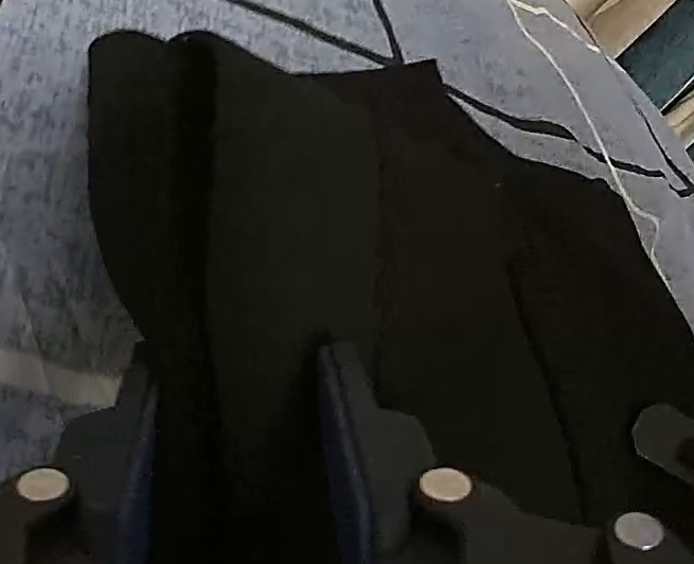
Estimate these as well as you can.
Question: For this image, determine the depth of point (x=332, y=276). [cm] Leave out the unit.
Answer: 14.0

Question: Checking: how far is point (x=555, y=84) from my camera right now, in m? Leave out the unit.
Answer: 0.377

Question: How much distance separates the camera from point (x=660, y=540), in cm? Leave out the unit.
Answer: 7.4

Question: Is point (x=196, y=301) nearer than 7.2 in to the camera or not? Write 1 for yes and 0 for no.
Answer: 1

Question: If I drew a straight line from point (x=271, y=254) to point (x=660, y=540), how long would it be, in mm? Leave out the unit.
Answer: 91

